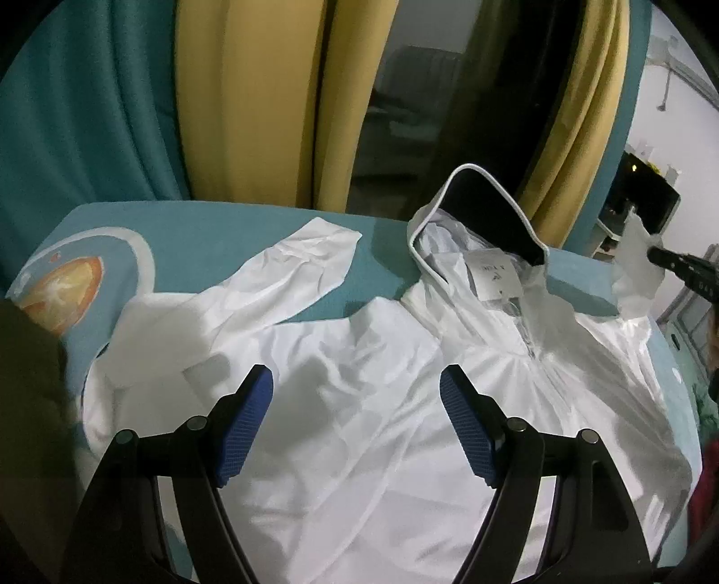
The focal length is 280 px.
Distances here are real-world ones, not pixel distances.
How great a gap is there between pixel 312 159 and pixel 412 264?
0.780ft

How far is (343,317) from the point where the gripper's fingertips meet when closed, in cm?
10.6

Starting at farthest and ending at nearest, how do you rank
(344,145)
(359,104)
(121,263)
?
(344,145), (359,104), (121,263)

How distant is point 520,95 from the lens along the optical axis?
0.652m

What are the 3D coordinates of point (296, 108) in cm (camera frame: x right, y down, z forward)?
(-8.2, -25.1, 30.4)

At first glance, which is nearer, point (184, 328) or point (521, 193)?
point (184, 328)

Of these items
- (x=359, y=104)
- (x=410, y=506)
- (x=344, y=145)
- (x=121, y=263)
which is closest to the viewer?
(x=410, y=506)

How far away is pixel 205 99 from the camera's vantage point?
260 mm

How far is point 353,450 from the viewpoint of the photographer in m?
0.160

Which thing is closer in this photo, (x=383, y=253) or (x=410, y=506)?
(x=410, y=506)

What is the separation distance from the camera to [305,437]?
6.32 inches

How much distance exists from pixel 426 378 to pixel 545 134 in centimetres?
90.9

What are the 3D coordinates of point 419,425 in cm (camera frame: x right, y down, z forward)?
(4.3, 9.1, 18.0)

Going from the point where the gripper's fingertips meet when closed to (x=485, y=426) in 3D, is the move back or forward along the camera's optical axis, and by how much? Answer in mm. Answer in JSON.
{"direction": "back", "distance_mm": 58}

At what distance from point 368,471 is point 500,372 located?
149 mm

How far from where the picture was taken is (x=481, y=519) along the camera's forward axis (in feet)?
0.437

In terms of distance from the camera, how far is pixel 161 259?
22.8 cm

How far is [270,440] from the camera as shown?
0.154 m

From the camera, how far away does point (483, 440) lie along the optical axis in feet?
0.229

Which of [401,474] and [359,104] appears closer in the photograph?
[401,474]

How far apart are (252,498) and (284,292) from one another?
0.168 meters

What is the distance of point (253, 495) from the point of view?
12.6cm

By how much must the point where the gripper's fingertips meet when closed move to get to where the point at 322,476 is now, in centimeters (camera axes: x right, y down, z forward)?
(-2.1, 7.5, 1.4)

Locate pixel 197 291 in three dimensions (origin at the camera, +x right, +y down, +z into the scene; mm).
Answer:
(-140, -5, 216)

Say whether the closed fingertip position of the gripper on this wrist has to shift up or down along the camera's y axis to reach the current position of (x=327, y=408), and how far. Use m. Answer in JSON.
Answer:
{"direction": "down", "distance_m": 0.040}

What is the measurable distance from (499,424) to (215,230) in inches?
12.08

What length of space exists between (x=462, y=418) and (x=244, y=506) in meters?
0.135
